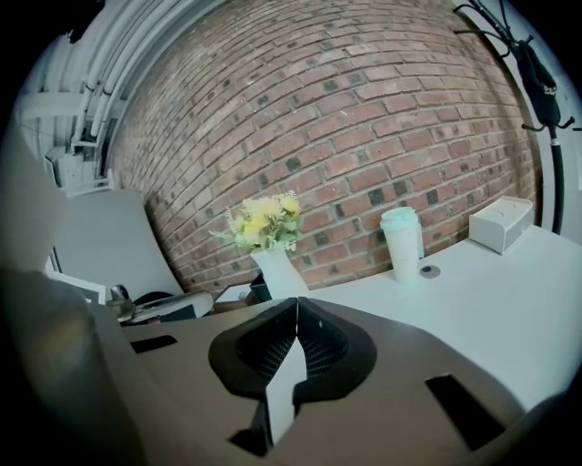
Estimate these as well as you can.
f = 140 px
**distance from the flowers near 264,223 to the spot at 276,259 (centimeters)?**
8.1

**Give me the range from the camera to the spot at 309,288. Use centimeters.**
48.2

**Is the spot at 366,327 more in the foreground than the flowers near 264,223? Answer yes or no.**
yes

**Tell me how far into the scene the spot at 381,264 sits, measured from the camera. Use centimeters.**
39.9

**how far between the spot at 240,169 and the spot at 297,157
Use centimeters.**
19.0

**I need to know: is the spot at 240,169 over 20 cm from the camera? Answer yes or no.**
yes

**Which of these two is further from the camera: the spot at 297,157, the spot at 276,259?**
spot at 297,157

**What's the 3D distance the spot at 381,264 to the spot at 309,288 (centimeters)?**
26.3

